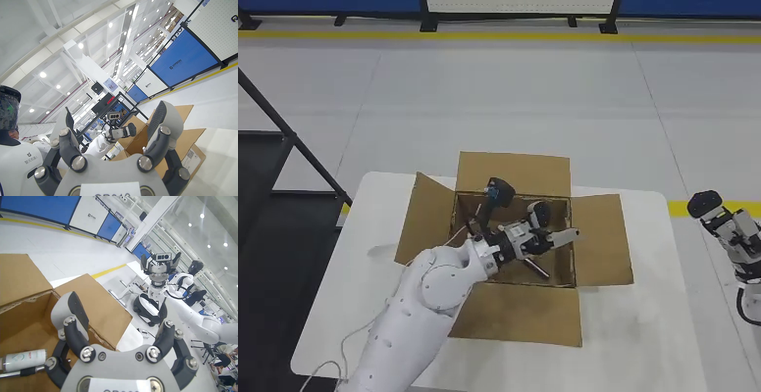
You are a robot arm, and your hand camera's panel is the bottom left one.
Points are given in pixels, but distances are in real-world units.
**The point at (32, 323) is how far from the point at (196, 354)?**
4.23 metres

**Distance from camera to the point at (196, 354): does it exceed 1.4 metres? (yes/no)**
yes

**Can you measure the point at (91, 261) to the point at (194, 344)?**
4.49 metres

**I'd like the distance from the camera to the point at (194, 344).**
3.10 metres

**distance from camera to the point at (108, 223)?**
3.56 metres

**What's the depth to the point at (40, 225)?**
1.69 metres

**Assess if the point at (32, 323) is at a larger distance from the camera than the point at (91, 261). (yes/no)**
no

